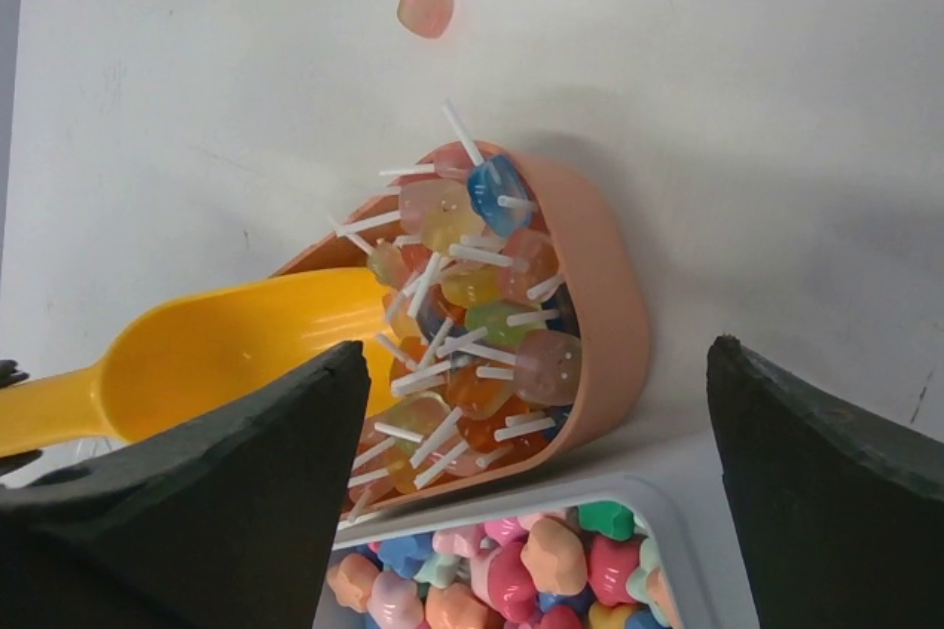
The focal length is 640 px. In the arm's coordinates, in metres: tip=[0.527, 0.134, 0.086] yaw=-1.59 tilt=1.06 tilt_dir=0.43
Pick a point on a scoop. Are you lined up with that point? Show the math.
Scoop: at (217, 339)
Going straight down, the gripper lands at: (594, 347)
Offset right in the image ≈ -0.143 m
Offset up in the image ≈ -0.003 m
Image right, in the arm's axes = (cos(yaw), sin(yaw)) = (cos(-1.59), sin(-1.59)) = (-0.019, -1.000)
Image up, in the arm's axes = (-sin(yaw), cos(yaw)) = (1.000, -0.019)
Move = offset right × image right + offset up × image up = -0.143 × (-0.019, -1.000) + (-0.003) × (1.000, -0.019) = (0.000, 0.143) m
New position = tip + move = (0.527, 0.134) + (0.000, 0.143) = (0.527, 0.277) m
Distance to move = √(0.000² + 0.143²) = 0.143 m
Lined up (within 0.02 m)? 0.143 ≥ 0.02, so no
